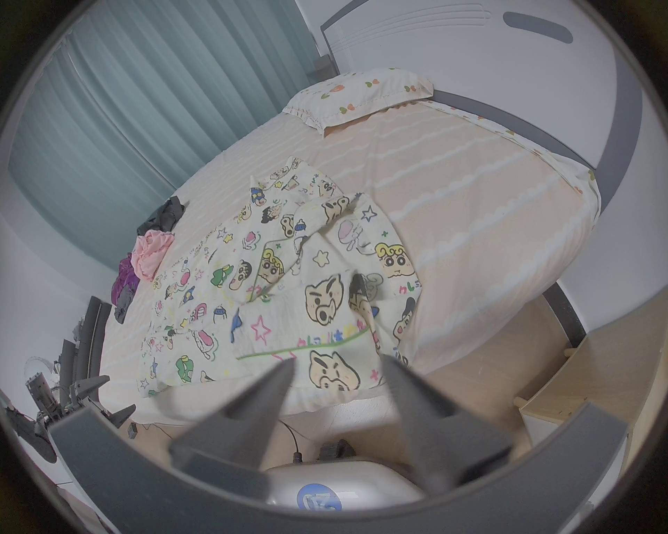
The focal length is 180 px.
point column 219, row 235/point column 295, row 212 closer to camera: Point column 295, row 212
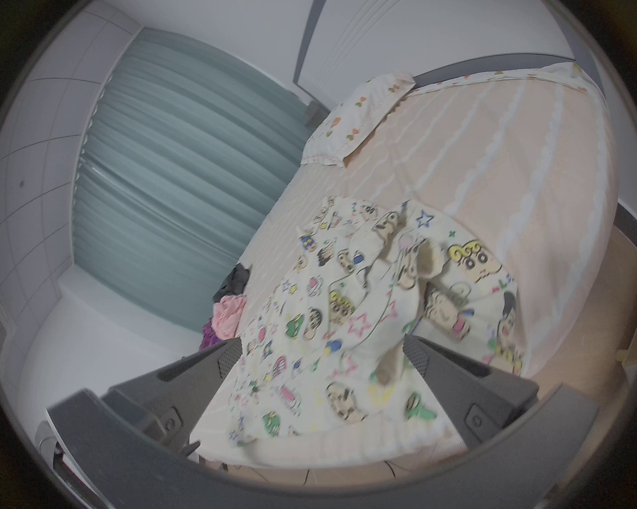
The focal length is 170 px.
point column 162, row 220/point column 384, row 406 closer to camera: Point column 384, row 406
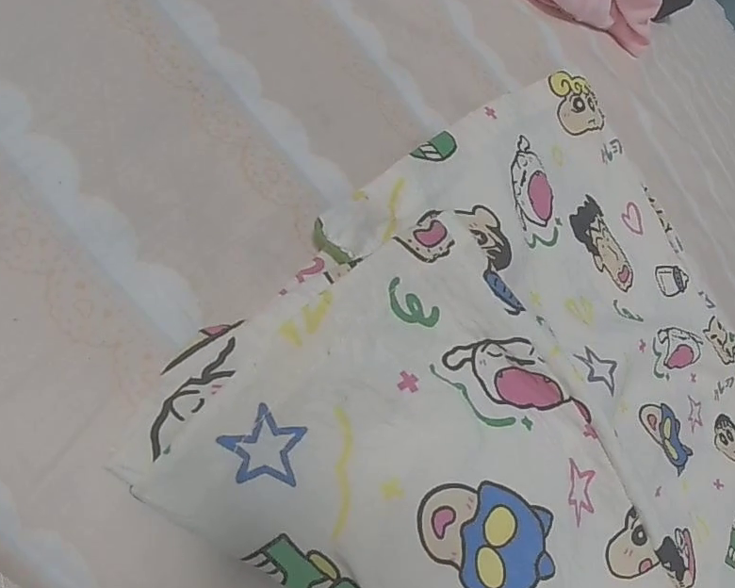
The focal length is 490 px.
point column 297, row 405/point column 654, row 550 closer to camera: Point column 297, row 405
